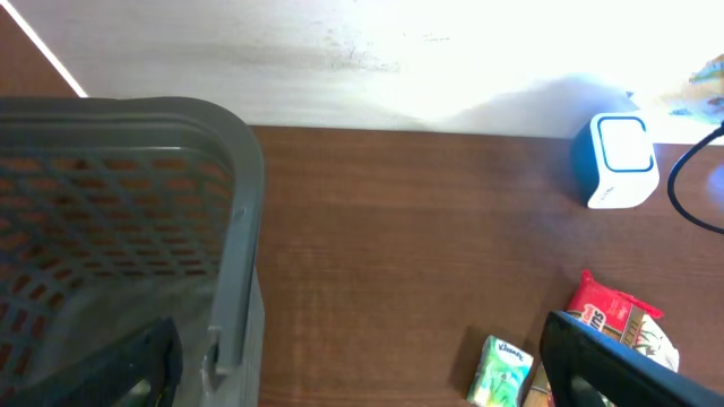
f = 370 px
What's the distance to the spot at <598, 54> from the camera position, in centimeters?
49.1 centimeters

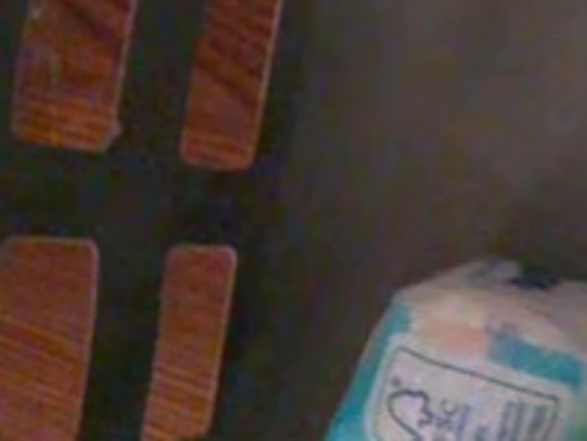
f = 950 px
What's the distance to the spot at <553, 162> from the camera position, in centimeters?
12.8 centimeters

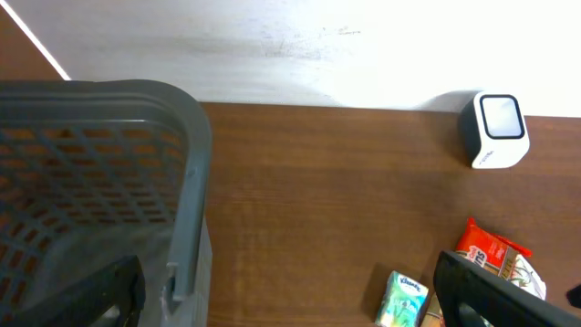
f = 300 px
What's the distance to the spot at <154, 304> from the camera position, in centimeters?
39.0 centimeters

